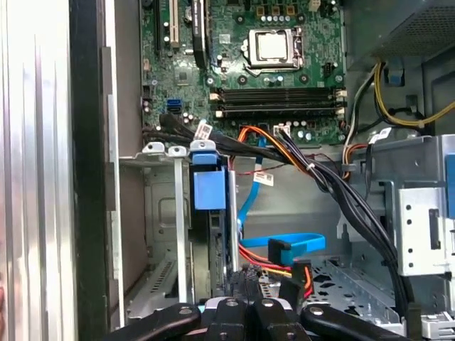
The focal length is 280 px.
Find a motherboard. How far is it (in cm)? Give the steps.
Location: (232, 64)
Endpoints: (142, 72), (343, 72)
Apparent span = 343 − 142 = 201 px
Actual span ≈ 24.4 cm
Distance = focal length × actual span ÷ apparent span = 280 × 24.4 ÷ 201 = 34.0 cm
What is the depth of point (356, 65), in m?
0.34
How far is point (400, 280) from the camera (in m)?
0.22
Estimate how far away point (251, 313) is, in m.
0.12
